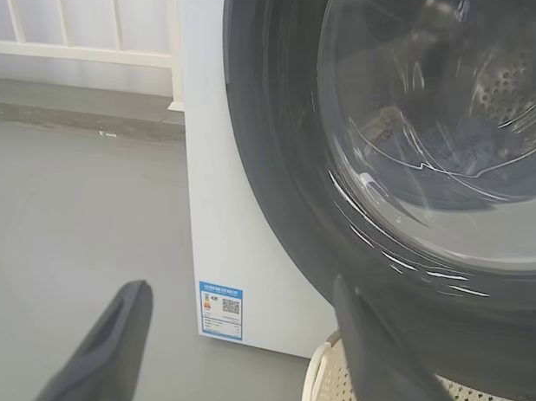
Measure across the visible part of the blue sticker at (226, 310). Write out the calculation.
Actual size ≈ 7.0 cm
Opposite edges: (199, 310), (243, 310)
Size in pixels = 243 - 199 = 44 px
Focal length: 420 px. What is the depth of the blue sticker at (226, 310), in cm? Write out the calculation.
Distance = focal length · actual size / size in pixels = 420 · 7.0 / 44 = 66.8 cm
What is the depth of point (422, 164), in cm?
45.5
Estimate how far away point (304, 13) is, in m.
0.39
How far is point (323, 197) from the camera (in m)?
0.47
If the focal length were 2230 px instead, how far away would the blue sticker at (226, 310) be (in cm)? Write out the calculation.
Distance = focal length · actual size / size in pixels = 2230 · 7.0 / 44 = 354.8 cm
